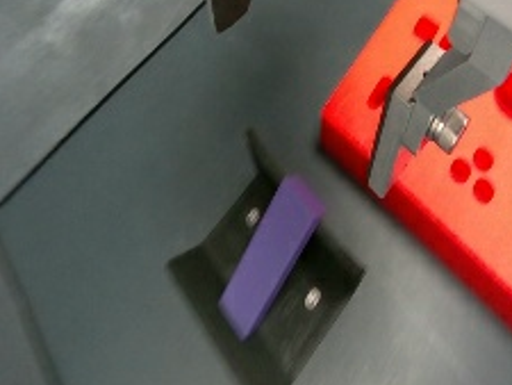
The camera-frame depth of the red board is 0.269 metres.
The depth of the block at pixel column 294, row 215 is 0.255 metres.
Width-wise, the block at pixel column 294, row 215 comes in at 0.036 metres.
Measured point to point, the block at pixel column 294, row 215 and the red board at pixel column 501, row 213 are 0.159 metres apart.
